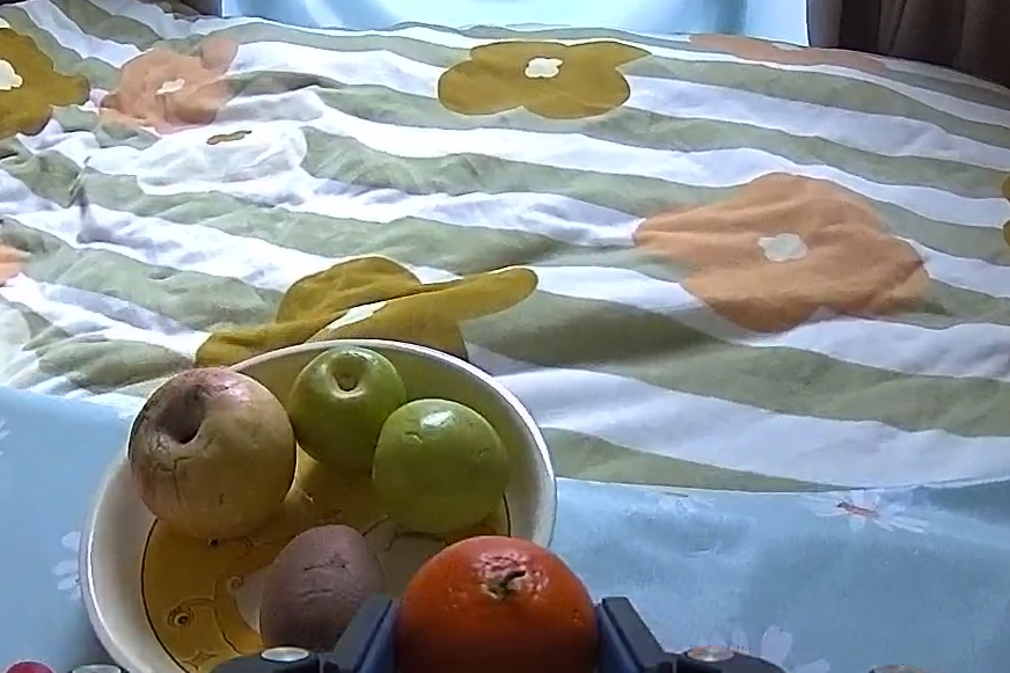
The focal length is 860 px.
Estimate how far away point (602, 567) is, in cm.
34.8
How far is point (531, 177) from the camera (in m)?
0.920
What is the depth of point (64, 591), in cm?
35.7
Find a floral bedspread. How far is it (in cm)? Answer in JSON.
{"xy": [733, 262], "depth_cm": 77.4}
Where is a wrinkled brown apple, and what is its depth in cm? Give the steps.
Location: (212, 439)
Opposite edges: (211, 368), (211, 538)
Span in pixels = 538 - 368 = 170 px
Real span ≈ 6.9 cm
Depth = focal length × real span / span in pixels = 860 × 6.9 / 170 = 34.9 cm
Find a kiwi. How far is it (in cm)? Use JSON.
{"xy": [321, 576], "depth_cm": 30.1}
